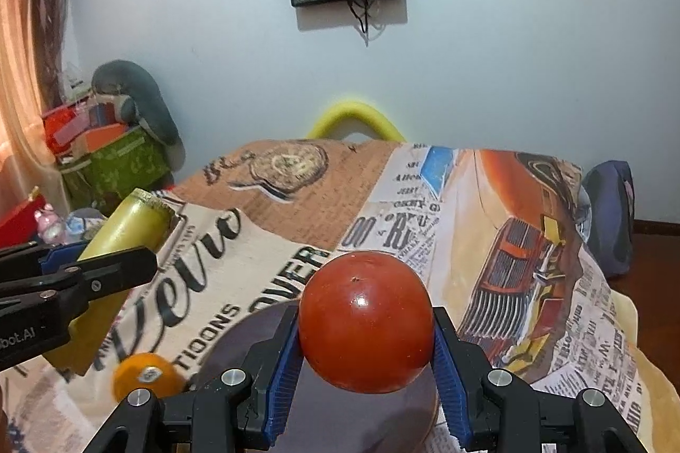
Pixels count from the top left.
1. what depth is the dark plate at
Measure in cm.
About 19.9 centimeters.
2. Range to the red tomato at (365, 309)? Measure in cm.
About 9.3 centimeters.
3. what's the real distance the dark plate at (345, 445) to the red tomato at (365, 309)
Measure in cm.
About 16.7 centimeters.
